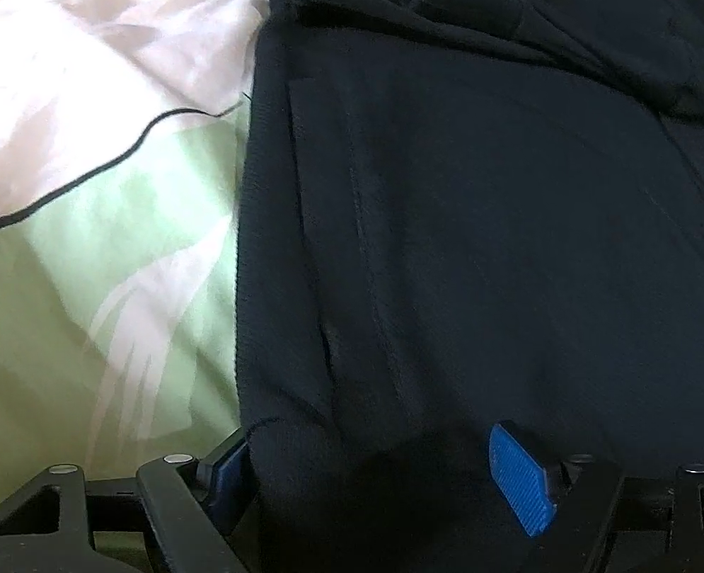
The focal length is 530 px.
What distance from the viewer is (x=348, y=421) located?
0.452 feet

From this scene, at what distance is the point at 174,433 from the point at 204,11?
19.2 cm

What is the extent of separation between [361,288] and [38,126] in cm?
13.9

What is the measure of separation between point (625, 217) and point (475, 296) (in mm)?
87

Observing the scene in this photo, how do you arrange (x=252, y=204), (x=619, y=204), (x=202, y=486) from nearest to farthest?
(x=202, y=486) → (x=252, y=204) → (x=619, y=204)

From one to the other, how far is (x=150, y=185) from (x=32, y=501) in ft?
0.385

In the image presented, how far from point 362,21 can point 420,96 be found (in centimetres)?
5.4

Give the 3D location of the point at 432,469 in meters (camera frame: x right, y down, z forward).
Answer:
(0.022, 0.050, 0.137)

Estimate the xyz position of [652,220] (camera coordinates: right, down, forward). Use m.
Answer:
(0.131, -0.030, 0.203)

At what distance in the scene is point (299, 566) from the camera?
0.116 m

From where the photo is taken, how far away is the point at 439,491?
0.135 metres

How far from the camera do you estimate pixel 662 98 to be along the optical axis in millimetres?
239

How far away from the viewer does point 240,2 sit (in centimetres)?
22.6

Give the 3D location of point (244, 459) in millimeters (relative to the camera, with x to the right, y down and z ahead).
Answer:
(-25, 40, 117)

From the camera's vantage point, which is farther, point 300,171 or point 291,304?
point 300,171

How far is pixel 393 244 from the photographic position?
0.169 meters

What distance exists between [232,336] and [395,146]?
9.3 cm

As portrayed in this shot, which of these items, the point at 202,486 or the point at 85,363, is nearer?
the point at 202,486

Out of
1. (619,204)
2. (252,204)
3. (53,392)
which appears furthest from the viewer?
(619,204)

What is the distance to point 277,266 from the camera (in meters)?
0.151

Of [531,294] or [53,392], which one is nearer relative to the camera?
[53,392]

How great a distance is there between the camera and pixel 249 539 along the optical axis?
120 mm

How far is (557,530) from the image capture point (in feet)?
0.229
